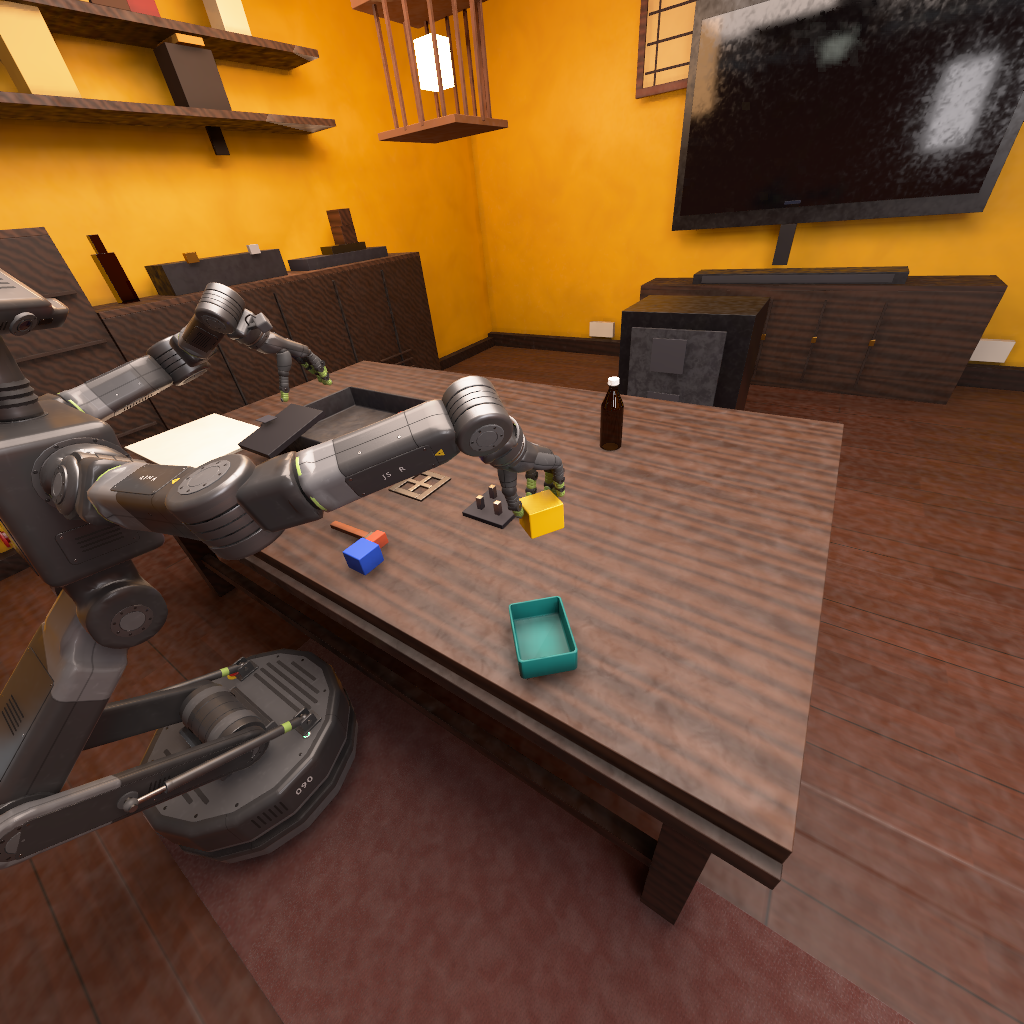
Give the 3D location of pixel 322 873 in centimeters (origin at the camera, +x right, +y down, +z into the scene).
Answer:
(-49.4, 94.2, 111.5)

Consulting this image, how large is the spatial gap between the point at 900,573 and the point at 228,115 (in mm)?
4046

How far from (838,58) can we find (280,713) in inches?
175.95

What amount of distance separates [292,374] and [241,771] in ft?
8.425

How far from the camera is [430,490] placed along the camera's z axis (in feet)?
4.050

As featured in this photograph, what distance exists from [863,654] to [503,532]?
138.7 cm

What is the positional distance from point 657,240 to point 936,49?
1782 mm

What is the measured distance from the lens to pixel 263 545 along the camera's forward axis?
1.613ft

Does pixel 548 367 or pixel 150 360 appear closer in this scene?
pixel 150 360

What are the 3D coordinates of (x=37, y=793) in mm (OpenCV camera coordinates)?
(-856, 508, 772)

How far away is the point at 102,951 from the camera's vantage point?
1.036 m

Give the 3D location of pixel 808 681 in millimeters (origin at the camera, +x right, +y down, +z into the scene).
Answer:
(470, 269, 679)

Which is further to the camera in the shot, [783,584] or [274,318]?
[274,318]

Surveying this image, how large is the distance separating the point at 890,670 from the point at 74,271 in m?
4.092

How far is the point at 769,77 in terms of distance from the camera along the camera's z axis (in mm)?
2793

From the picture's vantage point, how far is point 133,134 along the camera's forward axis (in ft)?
7.584

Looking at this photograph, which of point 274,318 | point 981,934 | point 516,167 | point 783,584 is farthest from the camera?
point 516,167

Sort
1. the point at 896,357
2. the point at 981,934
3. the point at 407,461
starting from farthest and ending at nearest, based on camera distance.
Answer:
1. the point at 896,357
2. the point at 981,934
3. the point at 407,461

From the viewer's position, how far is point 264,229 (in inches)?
115.82

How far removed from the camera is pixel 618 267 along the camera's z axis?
4090 millimetres

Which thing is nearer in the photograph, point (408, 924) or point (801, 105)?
point (408, 924)

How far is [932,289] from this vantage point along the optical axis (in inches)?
105.57

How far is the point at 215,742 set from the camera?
1.011 metres
